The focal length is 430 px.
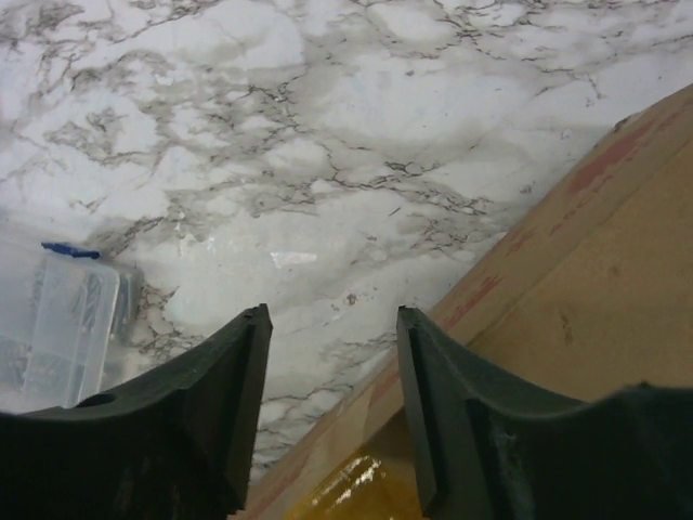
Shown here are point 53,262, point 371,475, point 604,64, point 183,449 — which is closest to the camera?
point 183,449

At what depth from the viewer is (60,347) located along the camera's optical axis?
0.951 ft

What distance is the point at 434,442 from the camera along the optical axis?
10.0 centimetres

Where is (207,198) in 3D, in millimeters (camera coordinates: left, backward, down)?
(103, -305, -46)

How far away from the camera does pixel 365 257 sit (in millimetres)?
284

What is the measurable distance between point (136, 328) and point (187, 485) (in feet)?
0.907

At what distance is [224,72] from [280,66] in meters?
0.042

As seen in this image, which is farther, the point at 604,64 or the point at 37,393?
the point at 37,393

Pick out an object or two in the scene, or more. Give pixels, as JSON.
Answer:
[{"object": "carton", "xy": [585, 293]}]

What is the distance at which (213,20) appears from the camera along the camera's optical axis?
0.977ft

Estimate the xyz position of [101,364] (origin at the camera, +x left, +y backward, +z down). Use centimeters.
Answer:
(17.2, -29.0, 7.0)

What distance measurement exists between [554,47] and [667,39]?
60mm

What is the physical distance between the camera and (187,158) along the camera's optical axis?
30.7 cm

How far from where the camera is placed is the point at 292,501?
0.523 feet

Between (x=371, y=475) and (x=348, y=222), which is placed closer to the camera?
(x=371, y=475)

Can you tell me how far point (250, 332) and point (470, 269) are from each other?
0.590 feet

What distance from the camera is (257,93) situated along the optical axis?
29.4 cm

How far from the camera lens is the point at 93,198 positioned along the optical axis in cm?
32.4
